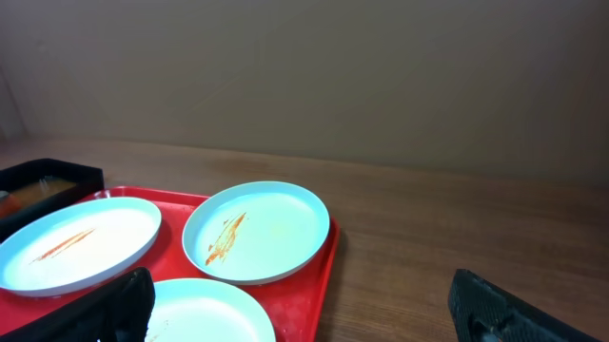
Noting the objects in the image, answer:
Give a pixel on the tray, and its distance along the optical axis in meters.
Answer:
[314, 294], 0.319 meters

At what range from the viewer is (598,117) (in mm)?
495

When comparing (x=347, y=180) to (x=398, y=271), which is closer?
(x=398, y=271)

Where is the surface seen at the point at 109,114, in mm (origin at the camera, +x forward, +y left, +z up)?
(773, 484, 140)

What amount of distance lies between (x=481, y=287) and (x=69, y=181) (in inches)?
26.36

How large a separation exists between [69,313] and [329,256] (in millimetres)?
308

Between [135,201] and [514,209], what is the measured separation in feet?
1.88

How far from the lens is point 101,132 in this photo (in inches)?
31.74

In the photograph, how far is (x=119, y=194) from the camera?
50.8 centimetres

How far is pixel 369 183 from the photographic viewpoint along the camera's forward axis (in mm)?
550

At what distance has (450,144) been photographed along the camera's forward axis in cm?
57.6

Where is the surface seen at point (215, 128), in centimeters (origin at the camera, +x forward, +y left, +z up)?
(70.4, 19.6, 9.4)

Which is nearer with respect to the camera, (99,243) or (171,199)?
(99,243)

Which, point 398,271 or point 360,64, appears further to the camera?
point 360,64

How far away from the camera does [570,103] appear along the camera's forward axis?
49.7 cm

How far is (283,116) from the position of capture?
25.41 inches

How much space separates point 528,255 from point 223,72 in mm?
600

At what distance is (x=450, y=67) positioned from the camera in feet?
1.72
